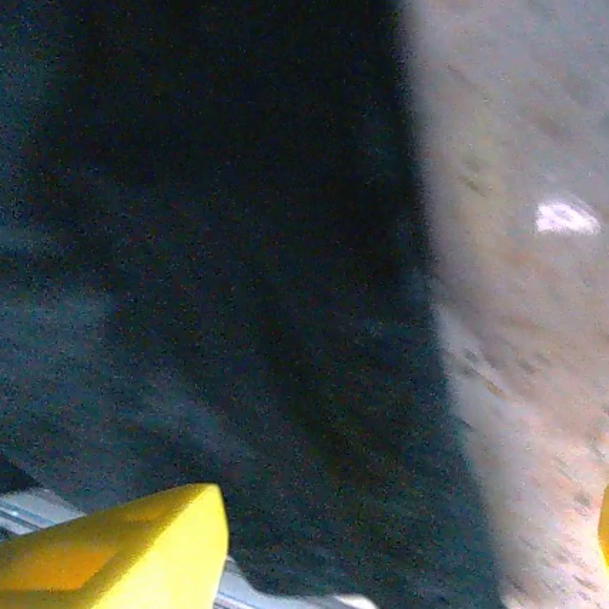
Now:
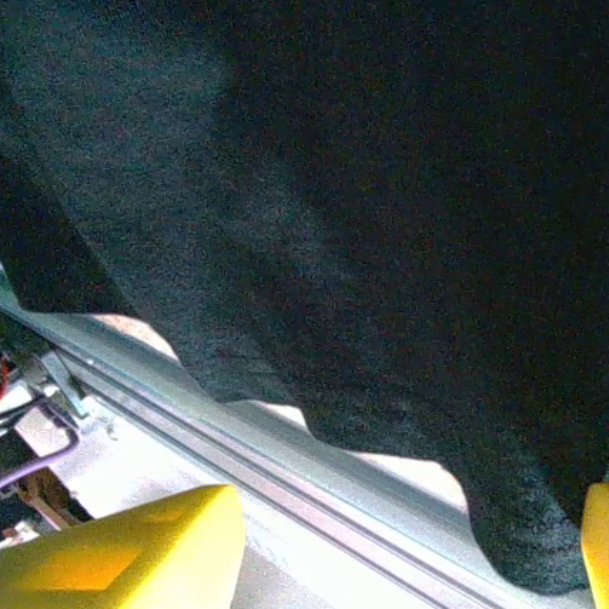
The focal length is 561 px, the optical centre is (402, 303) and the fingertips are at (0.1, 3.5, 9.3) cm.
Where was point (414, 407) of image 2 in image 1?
[329, 552]
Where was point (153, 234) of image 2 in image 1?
[62, 432]
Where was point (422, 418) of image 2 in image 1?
[339, 560]
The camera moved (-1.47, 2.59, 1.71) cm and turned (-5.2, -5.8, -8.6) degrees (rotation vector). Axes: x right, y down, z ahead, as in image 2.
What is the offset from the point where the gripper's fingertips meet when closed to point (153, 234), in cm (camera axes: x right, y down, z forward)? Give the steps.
Match in image 1: (62, 432)
Lens distortion: small
Corrected for the turn = (62, 432) rotated by (5.2, 5.8, 8.6) degrees = (128, 330)
Shift in y = 330 - 234 = 96 px
Pixels from centre = 330 - 303 = 27 px
Depth = (focal length · move down - pixels from centre · move ahead) / shift = (561 · 2.59 - 27 · 1.71) / 96 = (1452.99 - 46.17) / 96 = 1406.82 / 96 = 14.7 cm
Right of the camera = (x - centre x) · depth / focal length = (153 - 402) · 14.7 / 561 = -6.5 cm
Down from the camera = (y - centre y) · depth / focal length = (234 - 303) · 14.7 / 561 = -1.8 cm
From the fingertips = (right, down, depth) - fingertips = (-6.5, -1.8, 14.7) - (0.1, 3.5, 9.3) = (-6.6, -5.3, 5.4) cm
Would the fingertips close on that exact spot? no
